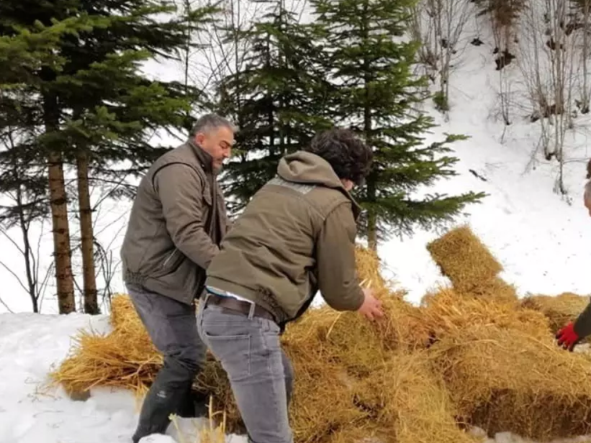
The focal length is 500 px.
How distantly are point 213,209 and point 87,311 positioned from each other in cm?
454

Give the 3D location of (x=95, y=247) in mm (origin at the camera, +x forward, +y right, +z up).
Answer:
(11217, -4218, -548)

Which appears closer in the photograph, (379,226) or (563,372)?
(563,372)

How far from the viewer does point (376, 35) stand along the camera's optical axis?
20.7ft

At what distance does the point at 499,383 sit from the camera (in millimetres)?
3071

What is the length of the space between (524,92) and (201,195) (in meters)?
15.3

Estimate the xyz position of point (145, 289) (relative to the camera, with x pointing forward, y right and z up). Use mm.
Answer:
(3136, -887, -406)

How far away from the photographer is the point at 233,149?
6275 mm

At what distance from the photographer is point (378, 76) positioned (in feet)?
21.3

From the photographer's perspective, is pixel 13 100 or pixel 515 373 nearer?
pixel 515 373

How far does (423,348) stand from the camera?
3.71 m

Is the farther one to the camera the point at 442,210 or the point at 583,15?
the point at 583,15

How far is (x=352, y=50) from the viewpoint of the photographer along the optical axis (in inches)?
246

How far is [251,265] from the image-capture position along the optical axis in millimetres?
2352

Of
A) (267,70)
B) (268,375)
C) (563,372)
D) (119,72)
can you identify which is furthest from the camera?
(267,70)

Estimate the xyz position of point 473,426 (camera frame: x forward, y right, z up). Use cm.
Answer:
(319, 116, -133)

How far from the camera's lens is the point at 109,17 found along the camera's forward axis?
17.2 feet

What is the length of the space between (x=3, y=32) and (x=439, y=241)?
5.01 metres

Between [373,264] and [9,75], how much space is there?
3.74 meters

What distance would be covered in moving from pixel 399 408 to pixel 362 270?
1405 millimetres

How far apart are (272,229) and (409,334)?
1.93m

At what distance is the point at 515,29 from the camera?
55.3 feet

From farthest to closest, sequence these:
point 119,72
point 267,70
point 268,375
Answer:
point 267,70 → point 119,72 → point 268,375
